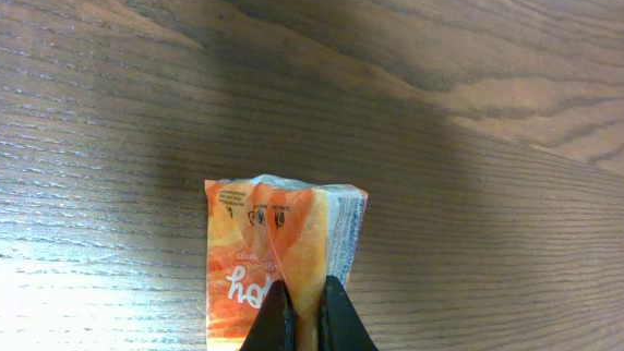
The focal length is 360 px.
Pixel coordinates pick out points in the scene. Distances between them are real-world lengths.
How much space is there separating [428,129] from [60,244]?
0.178 metres

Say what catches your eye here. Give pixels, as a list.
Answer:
- orange packet (271, 259)

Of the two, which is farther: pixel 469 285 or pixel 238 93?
pixel 469 285

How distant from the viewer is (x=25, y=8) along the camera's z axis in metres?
0.115

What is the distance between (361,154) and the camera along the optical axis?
177 millimetres

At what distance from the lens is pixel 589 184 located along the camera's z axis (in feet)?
0.889

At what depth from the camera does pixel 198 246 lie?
142 millimetres

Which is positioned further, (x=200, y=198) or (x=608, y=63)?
(x=608, y=63)

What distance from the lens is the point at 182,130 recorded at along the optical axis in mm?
138

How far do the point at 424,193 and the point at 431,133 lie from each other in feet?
0.109

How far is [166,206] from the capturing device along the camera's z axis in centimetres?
13.6

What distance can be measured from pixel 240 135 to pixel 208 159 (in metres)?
0.017

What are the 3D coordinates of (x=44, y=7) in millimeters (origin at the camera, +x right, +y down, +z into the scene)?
(-91, -57, 117)

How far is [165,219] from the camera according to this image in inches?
5.35

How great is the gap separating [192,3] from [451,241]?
0.179 m

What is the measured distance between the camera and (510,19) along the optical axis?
22.6cm

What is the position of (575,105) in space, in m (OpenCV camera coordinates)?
(0.189, -0.050, 0.260)

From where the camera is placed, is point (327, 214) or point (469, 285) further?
point (469, 285)
